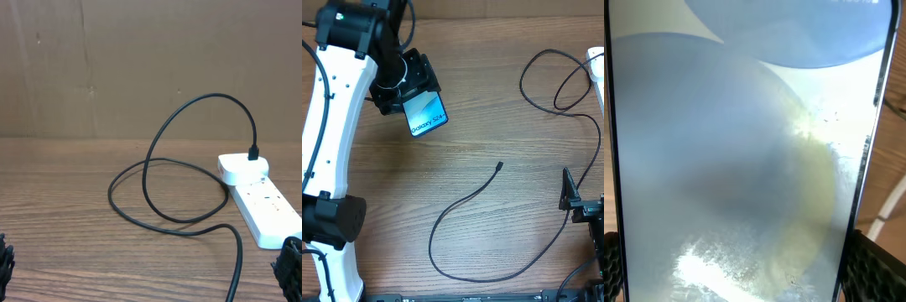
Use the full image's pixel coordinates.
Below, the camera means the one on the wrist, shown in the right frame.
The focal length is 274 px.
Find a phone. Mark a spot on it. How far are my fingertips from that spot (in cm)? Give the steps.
Where the fingertips would meet: pixel (722, 247), depth ≈ 9.5 cm
Phone: pixel (748, 151), depth ≈ 7.6 cm
Forward = object depth − fingertip depth = 7.6 − 9.5 = -1.9 cm
Right of the fingertips ≈ 0.8 cm
Down from the fingertips ≈ -3.4 cm
Total distance = √(forward² + right² + down²) = √((-1.9)² + 0.8² + (-3.4)²) = 4.0 cm
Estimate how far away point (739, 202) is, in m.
0.080
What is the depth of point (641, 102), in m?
0.071
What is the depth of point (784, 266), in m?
0.085
